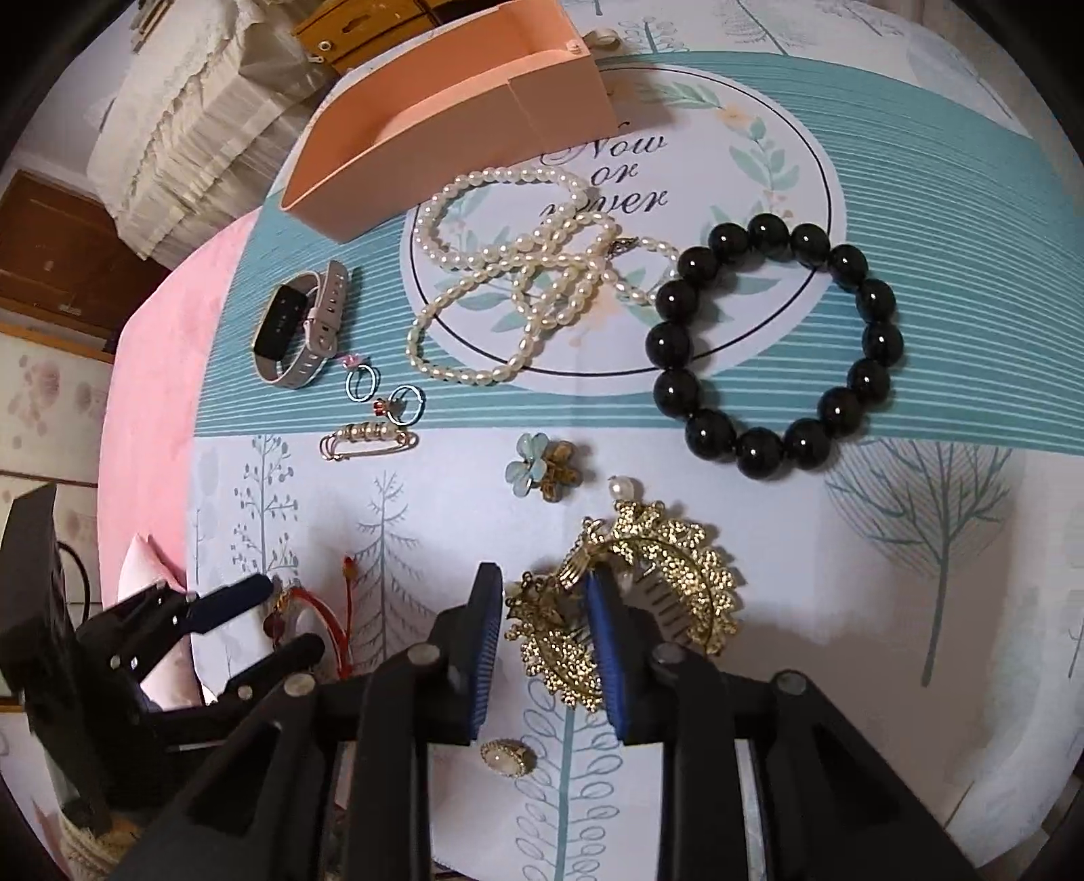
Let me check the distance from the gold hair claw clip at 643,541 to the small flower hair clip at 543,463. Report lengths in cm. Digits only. 4.0
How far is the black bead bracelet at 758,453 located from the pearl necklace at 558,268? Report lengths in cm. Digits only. 9.8
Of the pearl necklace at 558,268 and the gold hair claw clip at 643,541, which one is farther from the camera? pearl necklace
